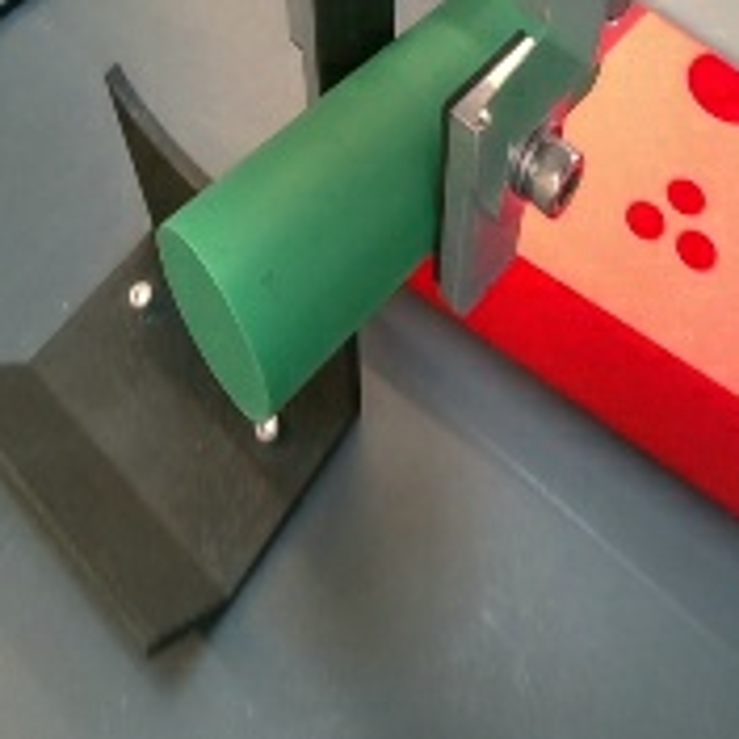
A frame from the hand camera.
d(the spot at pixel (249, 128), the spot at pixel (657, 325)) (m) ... 0.212
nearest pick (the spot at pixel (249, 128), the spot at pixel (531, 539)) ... spot at pixel (531, 539)
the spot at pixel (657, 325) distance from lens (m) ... 0.227
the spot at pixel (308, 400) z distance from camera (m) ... 0.266
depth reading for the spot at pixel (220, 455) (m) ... 0.257
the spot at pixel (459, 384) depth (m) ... 0.276
